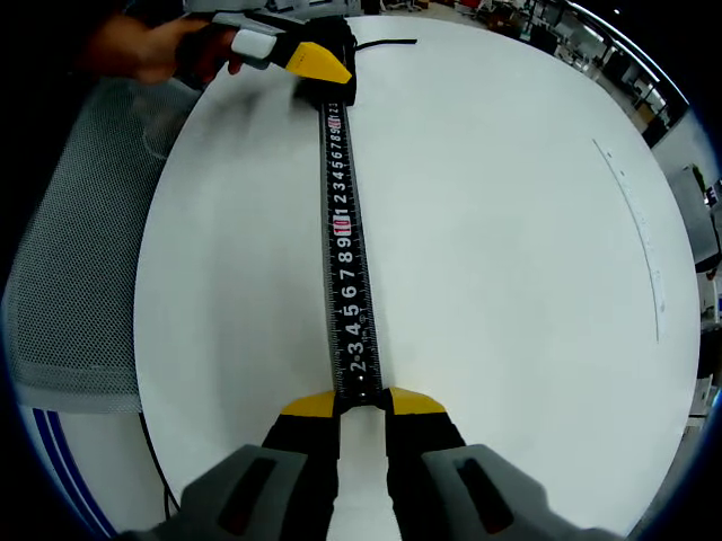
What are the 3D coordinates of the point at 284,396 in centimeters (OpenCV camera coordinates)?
(-4.7, 7.0, 12.5)

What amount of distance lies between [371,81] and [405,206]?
16.9cm

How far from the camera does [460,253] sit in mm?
141

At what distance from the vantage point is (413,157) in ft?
0.525

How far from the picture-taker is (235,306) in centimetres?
13.9

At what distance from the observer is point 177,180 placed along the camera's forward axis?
0.561 feet

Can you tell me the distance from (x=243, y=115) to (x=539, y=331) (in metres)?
0.333

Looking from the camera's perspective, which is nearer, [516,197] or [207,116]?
[516,197]

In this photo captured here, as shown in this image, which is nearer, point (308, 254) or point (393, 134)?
point (308, 254)

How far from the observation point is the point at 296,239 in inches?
5.81

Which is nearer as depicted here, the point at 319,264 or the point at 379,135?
the point at 319,264

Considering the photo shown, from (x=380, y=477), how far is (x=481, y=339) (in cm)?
10.7

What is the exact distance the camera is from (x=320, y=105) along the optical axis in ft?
0.560

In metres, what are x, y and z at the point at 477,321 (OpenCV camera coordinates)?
(0.069, 0.026, 0.131)

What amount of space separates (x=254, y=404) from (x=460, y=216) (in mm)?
181

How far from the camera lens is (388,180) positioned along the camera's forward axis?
0.155m

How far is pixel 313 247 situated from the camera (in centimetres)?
14.6
